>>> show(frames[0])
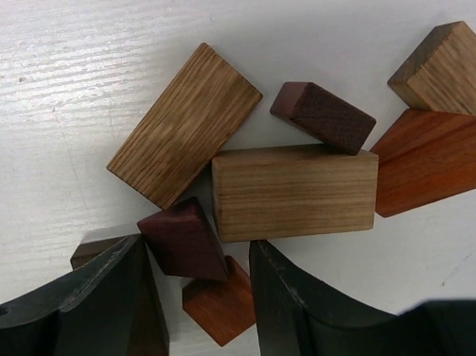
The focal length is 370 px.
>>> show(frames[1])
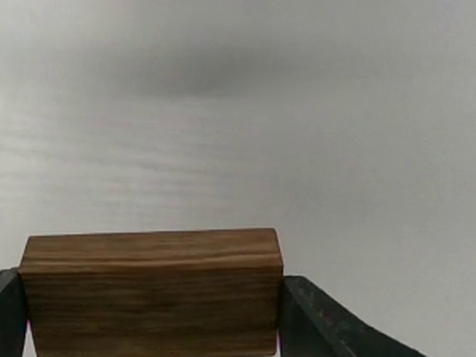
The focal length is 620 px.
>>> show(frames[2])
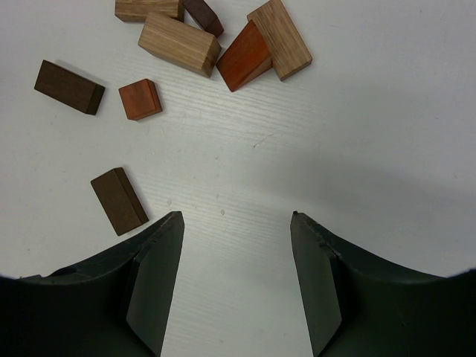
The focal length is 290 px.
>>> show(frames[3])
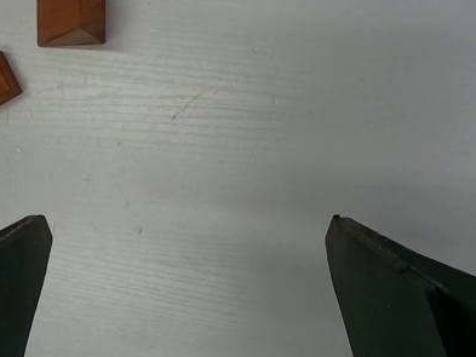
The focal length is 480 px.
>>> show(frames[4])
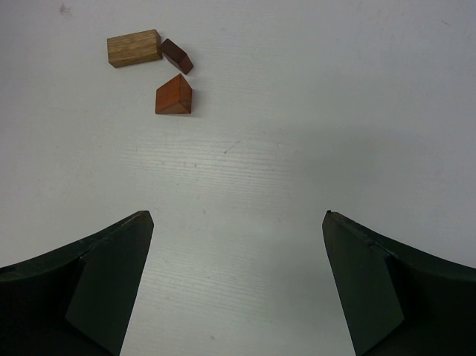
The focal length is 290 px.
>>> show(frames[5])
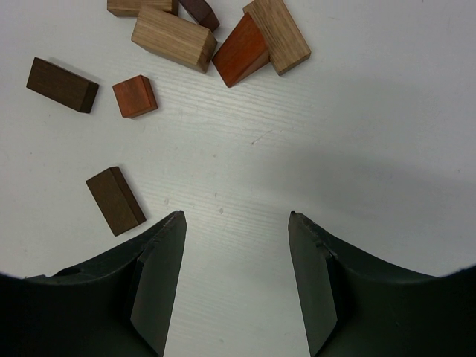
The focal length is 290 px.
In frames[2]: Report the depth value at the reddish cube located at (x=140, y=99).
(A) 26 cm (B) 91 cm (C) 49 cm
A
